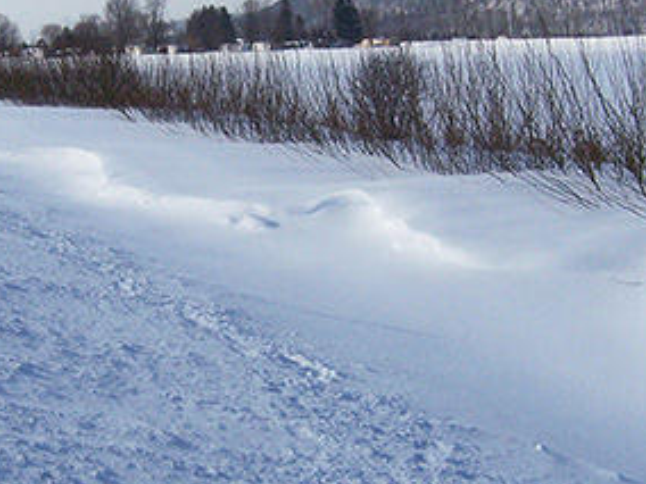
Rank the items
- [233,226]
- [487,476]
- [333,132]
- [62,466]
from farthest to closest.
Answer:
[333,132], [233,226], [487,476], [62,466]

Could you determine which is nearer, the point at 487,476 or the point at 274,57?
the point at 487,476

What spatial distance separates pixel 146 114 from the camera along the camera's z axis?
26.2 m

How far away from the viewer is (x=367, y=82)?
675 inches

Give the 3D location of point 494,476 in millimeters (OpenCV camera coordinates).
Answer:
(772, 1068, 4618)

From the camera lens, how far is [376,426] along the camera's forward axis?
5031 mm

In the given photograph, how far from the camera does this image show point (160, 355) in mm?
5801

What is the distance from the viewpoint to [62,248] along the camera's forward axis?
357 inches

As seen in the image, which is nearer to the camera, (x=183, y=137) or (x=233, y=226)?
(x=233, y=226)

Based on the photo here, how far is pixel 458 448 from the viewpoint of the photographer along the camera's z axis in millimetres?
4913

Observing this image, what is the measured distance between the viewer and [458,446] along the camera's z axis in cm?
495

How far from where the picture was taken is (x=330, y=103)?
17912 mm

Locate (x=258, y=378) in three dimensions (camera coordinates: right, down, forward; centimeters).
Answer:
(-38, 78, 557)

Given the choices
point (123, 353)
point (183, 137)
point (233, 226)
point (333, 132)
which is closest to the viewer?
point (123, 353)

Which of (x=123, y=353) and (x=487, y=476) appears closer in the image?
(x=487, y=476)

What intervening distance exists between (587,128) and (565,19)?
5.01 feet

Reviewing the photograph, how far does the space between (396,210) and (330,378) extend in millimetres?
4770

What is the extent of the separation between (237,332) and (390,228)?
3751 mm

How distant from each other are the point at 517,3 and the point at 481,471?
11.2 meters

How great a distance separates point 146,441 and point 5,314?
7.71 feet

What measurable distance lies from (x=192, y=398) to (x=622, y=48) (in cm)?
864

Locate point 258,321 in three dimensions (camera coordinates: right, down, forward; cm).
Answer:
(-48, 58, 705)

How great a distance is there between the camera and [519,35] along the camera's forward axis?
44.9 feet
